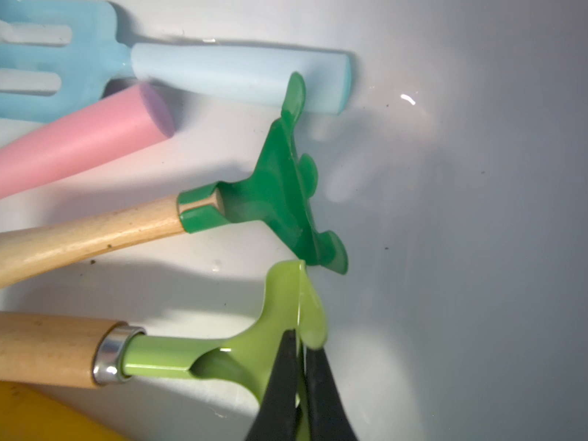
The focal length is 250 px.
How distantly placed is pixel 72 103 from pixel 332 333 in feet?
0.570

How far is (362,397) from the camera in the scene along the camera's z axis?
119 millimetres

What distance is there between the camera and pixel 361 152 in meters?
0.119

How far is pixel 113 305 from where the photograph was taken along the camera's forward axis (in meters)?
0.120

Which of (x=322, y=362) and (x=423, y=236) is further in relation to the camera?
(x=423, y=236)

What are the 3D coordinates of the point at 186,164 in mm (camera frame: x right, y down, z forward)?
(-54, -26, 122)

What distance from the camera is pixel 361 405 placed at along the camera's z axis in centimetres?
11.9

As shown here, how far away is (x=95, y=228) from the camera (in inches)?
4.04

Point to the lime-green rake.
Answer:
(166, 353)

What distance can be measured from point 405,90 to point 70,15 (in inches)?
7.06

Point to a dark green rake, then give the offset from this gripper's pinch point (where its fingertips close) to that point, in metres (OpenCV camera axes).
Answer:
(272, 195), offset (-0.008, -0.058, 0.011)

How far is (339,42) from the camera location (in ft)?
0.398

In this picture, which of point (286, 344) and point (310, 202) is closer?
point (286, 344)

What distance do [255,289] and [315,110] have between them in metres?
0.086

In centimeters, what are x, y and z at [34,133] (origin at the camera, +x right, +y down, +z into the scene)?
(-12.4, -3.9, 11.3)

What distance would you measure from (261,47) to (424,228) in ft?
0.383

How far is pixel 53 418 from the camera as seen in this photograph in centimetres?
11.2

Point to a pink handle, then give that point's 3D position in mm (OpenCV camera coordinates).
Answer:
[63,145], at (-107, -32, 111)

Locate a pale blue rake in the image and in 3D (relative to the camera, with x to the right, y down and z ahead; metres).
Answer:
(204, 72), at (-0.045, -0.069, 0.121)

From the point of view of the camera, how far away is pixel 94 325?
0.315ft

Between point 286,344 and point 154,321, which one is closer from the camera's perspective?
point 286,344
